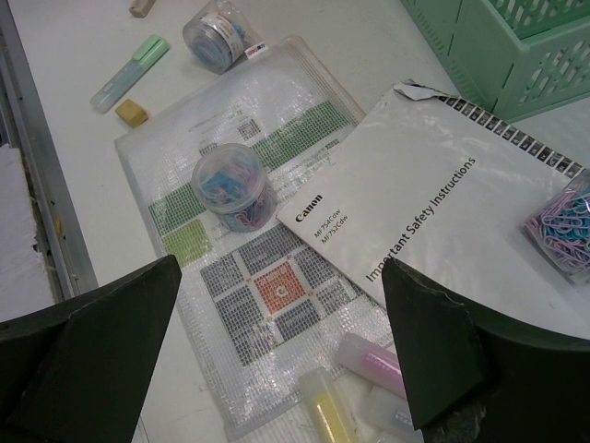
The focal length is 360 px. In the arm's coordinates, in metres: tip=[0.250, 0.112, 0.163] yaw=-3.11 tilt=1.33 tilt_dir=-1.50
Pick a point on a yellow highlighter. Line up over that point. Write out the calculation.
Yellow highlighter: pixel (327, 410)
Where the gripper would land: (317, 327)
Error right in the picture ≈ 0.006 m
Error up in the picture ≈ -0.058 m
Picture right, in the arm's axes = (cos(yaw), sin(yaw)) = (cos(-3.11), sin(-3.11)) = (-1.000, -0.032)
Picture up, in the arm's axes = (-sin(yaw), cos(yaw)) = (0.032, -1.000)
Move = error right × picture right + error up × picture up = 0.006 × (-1.000, -0.032) + (-0.058) × (0.032, -1.000) = (-0.008, 0.058) m
New position = tip + move = (0.250, 0.112) + (-0.008, 0.058) = (0.242, 0.170) m
Length of the move = √((-0.008)² + 0.058²) = 0.059 m
Lined up before the move (within 0.02 m)? 0.059 ≥ 0.02, so no
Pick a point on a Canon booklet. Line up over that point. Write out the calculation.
Canon booklet: pixel (433, 212)
Where the gripper would land: (317, 327)
Error right in the picture ≈ 0.097 m
Error up in the picture ≈ 0.083 m
Picture right, in the arm's axes = (cos(yaw), sin(yaw)) = (cos(-3.11), sin(-3.11)) = (-1.000, -0.032)
Picture up, in the arm's axes = (-sin(yaw), cos(yaw)) = (0.032, -1.000)
Move = error right × picture right + error up × picture up = 0.097 × (-1.000, -0.032) + 0.083 × (0.032, -1.000) = (-0.094, -0.086) m
New position = tip + move = (0.250, 0.112) + (-0.094, -0.086) = (0.156, 0.026) m
Length of the move = √((-0.094)² + (-0.086)²) = 0.127 m
Lined up before the move (within 0.02 m)? 0.127 ≥ 0.02, so no
